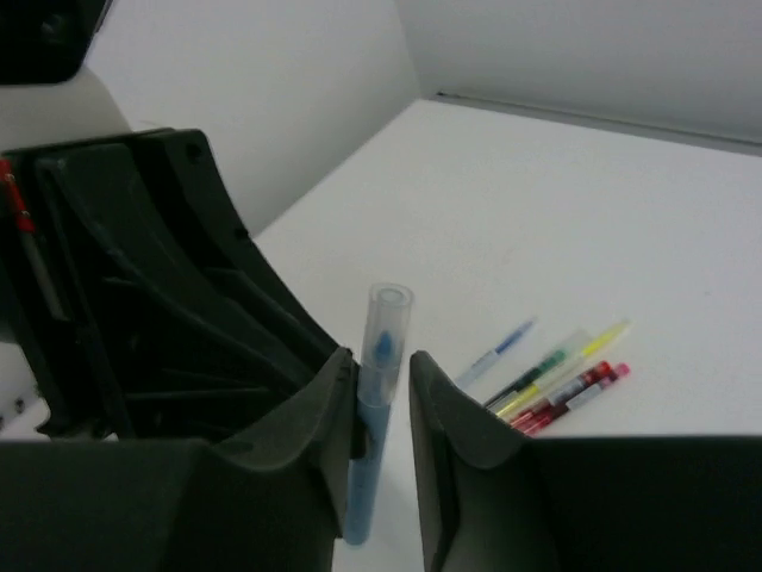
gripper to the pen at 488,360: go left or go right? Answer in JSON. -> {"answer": "right"}
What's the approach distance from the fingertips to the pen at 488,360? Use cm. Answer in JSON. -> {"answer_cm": 15.1}
